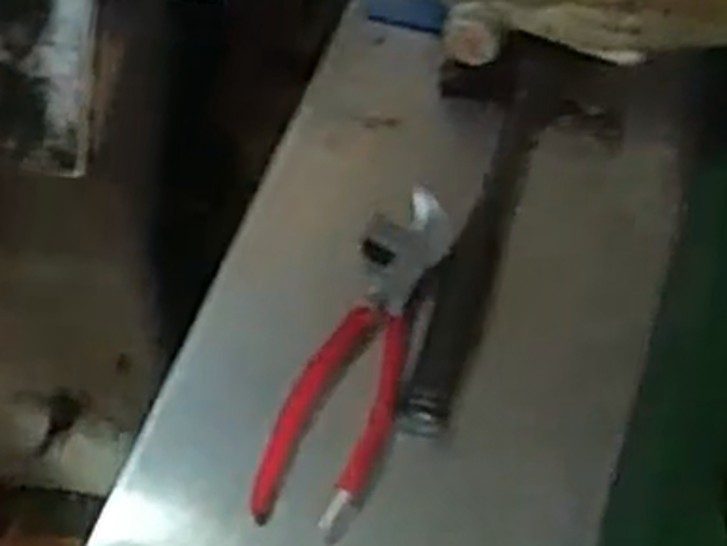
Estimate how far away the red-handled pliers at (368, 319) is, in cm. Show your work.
Edges: (396, 222), (263, 525)
Actual size across the view: about 16.0 cm
Size in the image = sqrt((396 - 263)^2 + (525 - 222)^2) = 331 px
Focal length: about 1340 px
Distance = focal length * actual size / size in the image = 1340 * 16.0 / 331 = 64.8 cm
